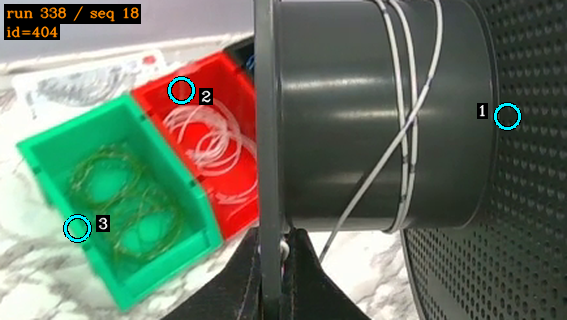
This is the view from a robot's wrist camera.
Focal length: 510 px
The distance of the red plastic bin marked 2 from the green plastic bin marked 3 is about 19.7 cm.
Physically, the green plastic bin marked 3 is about 18.2 cm in length.
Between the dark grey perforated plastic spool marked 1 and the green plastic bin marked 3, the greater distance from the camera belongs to the green plastic bin.
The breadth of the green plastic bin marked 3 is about 12.0 cm.
